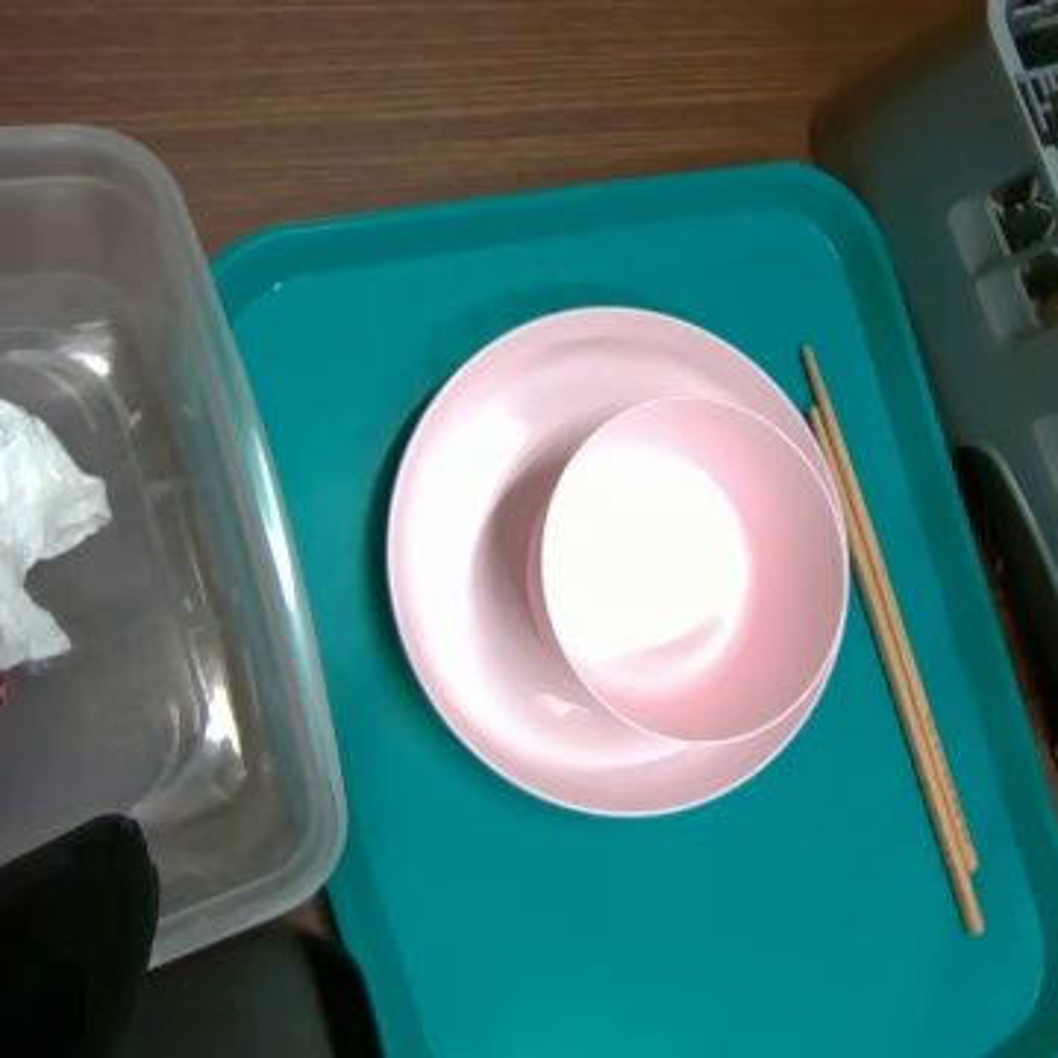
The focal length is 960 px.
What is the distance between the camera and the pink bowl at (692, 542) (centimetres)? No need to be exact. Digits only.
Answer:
37
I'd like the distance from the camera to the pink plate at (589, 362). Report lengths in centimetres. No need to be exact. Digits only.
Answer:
36
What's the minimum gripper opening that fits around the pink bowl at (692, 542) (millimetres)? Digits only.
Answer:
115
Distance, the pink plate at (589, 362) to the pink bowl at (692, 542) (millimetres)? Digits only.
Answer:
80
